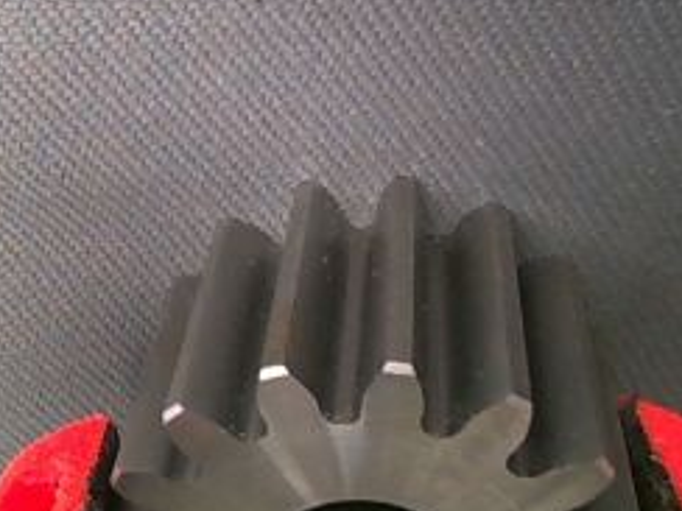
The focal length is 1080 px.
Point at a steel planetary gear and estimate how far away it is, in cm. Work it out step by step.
Position in the image: (367, 473)
Edge pixels: (116, 466), (618, 436)
Apparent size = sqrt((618 - 116)^2 + (466 - 436)^2) = 503 px
True size: about 3.7 cm
Depth = focal length * true size / apparent size = 1080 * 3.7 / 503 = 7.9 cm
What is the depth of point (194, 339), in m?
0.084
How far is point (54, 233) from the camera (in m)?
0.102
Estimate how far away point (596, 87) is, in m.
0.088
